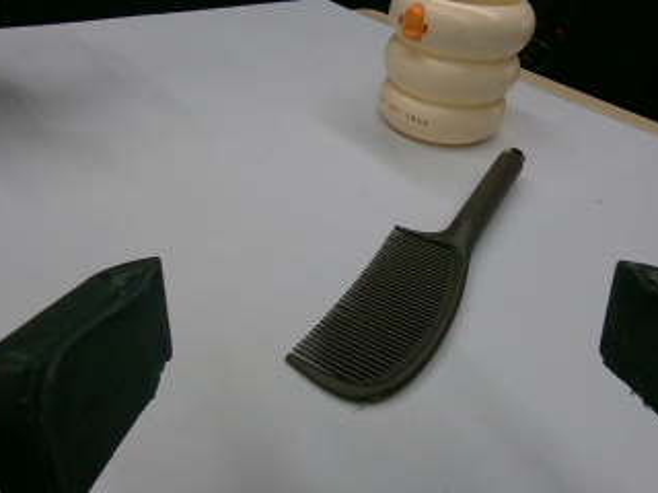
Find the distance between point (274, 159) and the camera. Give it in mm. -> 315
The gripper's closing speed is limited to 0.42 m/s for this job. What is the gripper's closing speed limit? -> 0.42 m/s
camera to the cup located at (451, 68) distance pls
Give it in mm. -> 299
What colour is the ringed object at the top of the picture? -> Cream, with an orange detail.
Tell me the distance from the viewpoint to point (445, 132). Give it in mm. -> 327
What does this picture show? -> A dark comb with a handle lies on a white surface between two dark gripper fingers, with a cream-coloured ringed container behind it.
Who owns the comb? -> Can't tell from the photo.
